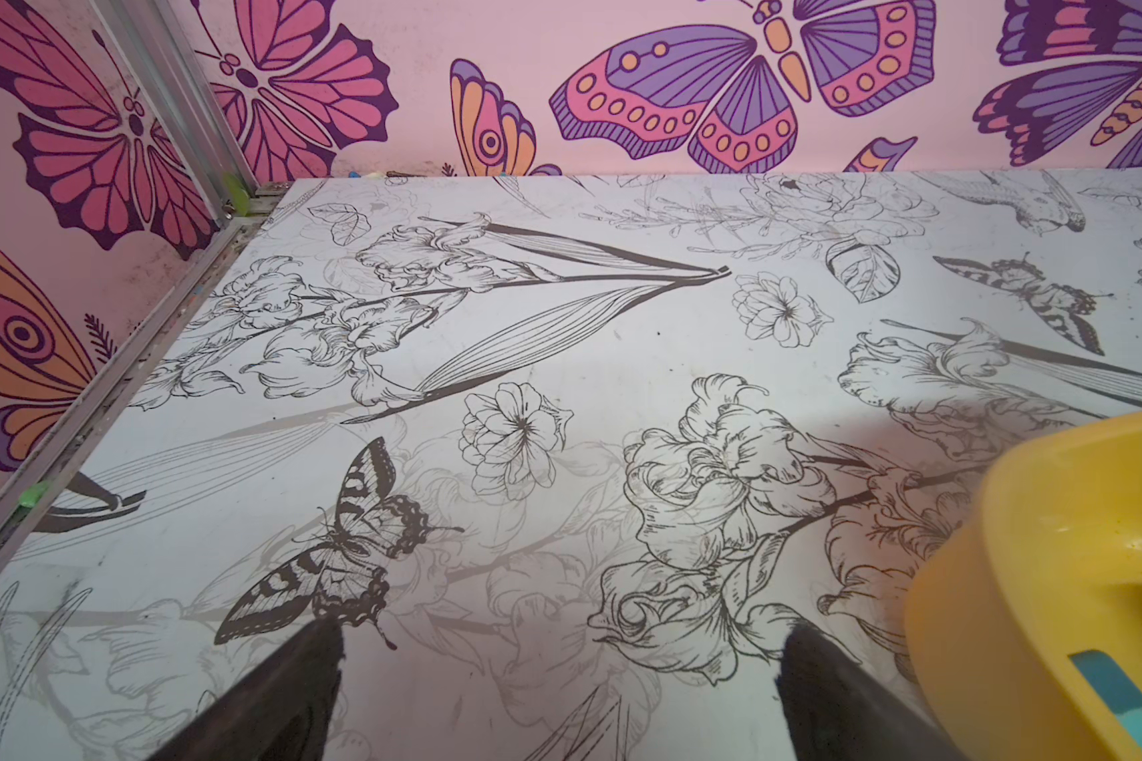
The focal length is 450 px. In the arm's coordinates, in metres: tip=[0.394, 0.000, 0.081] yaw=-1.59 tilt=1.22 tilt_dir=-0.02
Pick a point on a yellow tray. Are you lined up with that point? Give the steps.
Yellow tray: at (1084, 560)
Spot straight below the gripper: (574, 721)
Gap right in the picture ≈ 0.199 m
Gap up in the picture ≈ 0.046 m
Picture right, in the arm's axes = (cos(yaw), sin(yaw)) = (cos(-1.59), sin(-1.59)) = (-0.019, -1.000)
Picture up, in the arm's axes = (-sin(yaw), cos(yaw)) = (1.000, -0.019)
Move = gap right · picture right + gap up · picture up = 0.199 · (-0.019, -1.000) + 0.046 · (1.000, -0.019) = (0.042, -0.200) m
Goal = tip + move = (0.394, 0.000) + (0.042, -0.200) = (0.436, -0.200) m
Distance to move = √(0.042² + (-0.200)²) = 0.204 m
Lined up (within 0.02 m)? 0.204 ≥ 0.02, so no
